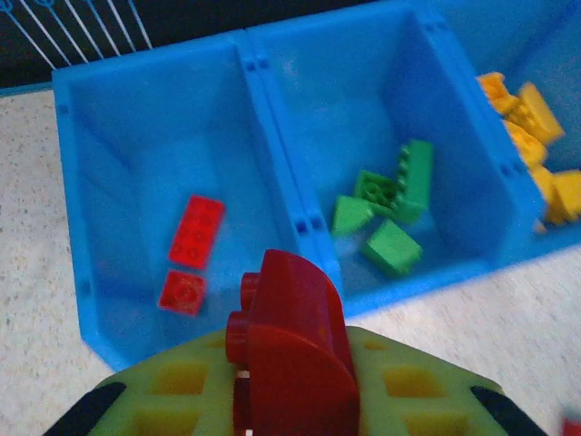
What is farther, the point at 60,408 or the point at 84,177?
the point at 60,408

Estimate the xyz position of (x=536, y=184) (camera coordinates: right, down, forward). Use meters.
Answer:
(0.172, -0.023, 0.245)

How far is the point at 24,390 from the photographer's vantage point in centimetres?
29.9

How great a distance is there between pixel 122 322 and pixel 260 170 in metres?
0.19

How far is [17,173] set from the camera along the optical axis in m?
0.36

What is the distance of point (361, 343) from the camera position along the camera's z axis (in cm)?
7.9

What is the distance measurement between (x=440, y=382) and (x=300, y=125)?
1.116 ft

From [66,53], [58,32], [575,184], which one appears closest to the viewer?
[575,184]

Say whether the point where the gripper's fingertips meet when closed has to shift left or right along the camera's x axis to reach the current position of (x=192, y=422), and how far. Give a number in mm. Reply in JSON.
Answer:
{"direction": "left", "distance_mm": 17}

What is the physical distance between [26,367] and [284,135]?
0.30 meters

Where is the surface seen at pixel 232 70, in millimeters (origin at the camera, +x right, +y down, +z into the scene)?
(-49, -125, 299)

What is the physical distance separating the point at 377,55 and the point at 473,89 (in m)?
0.10

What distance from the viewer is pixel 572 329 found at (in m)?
0.33

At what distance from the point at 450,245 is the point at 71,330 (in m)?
0.35

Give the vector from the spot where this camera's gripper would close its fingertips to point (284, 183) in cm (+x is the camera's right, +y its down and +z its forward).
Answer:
(-0.5, -5.7, 14.9)

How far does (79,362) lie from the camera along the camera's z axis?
0.31m

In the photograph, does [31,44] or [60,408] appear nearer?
[60,408]

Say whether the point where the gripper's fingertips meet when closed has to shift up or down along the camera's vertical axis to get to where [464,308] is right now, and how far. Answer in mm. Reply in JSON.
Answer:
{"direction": "down", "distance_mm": 51}

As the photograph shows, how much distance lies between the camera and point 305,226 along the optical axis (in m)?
0.23

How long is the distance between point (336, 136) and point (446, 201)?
13.0 centimetres

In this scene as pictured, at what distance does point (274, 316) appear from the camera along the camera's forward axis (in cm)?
6.4

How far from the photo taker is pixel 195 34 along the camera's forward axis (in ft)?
1.29

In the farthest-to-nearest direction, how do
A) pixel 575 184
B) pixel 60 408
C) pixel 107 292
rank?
pixel 575 184, pixel 60 408, pixel 107 292

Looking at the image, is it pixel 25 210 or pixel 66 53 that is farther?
pixel 66 53

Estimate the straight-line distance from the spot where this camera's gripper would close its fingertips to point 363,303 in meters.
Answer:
0.19

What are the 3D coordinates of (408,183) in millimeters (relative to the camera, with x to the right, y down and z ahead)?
(101, -29, 302)

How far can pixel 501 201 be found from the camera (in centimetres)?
24.9
